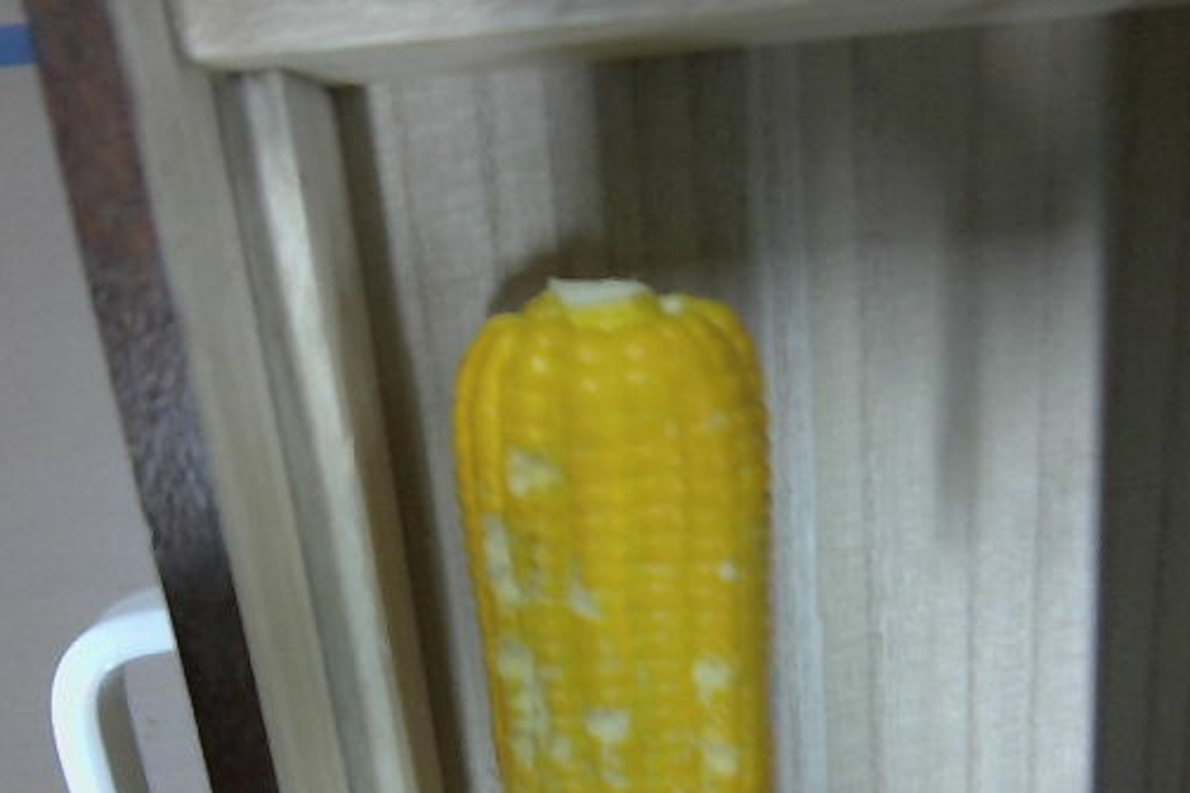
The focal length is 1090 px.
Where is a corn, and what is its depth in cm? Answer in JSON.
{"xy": [612, 423], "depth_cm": 15.1}
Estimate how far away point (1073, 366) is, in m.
0.201
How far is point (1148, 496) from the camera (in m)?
0.210
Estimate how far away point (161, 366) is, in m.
0.124
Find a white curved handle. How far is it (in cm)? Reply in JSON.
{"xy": [105, 777], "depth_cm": 17.5}
